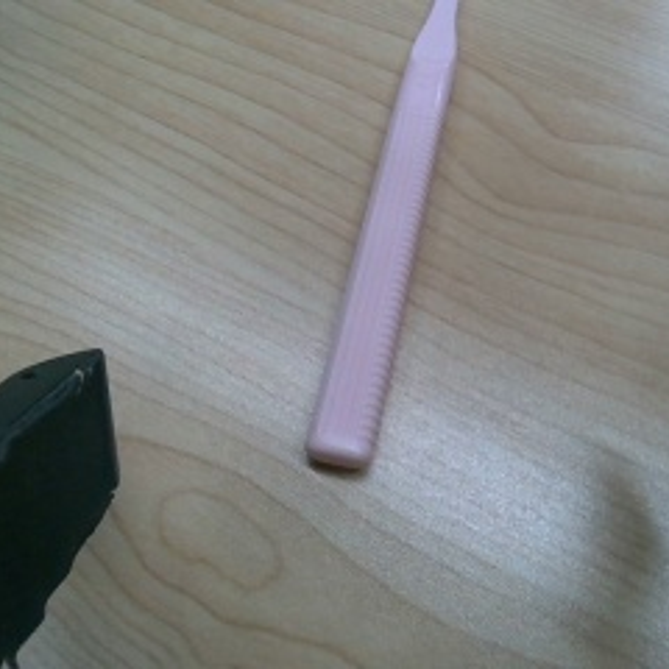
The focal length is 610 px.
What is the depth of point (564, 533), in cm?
10.9
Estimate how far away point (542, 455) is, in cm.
11.5
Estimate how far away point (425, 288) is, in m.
0.13
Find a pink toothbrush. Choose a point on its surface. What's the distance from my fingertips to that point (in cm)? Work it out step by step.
Where the fingertips would meet: pixel (403, 369), depth ~ 11.2 cm
Pink toothbrush: pixel (341, 439), depth ~ 11.0 cm
Ahead = object depth - fingertip depth = 11.0 - 11.2 = -0.2 cm
Right of the fingertips ~ -1.1 cm
Down from the fingertips ~ 1.2 cm
Straight-line distance = sqrt(ahead**2 + right**2 + down**2) = sqrt((-0.2)**2 + (-1.1)**2 + 1.2**2) = 1.6 cm
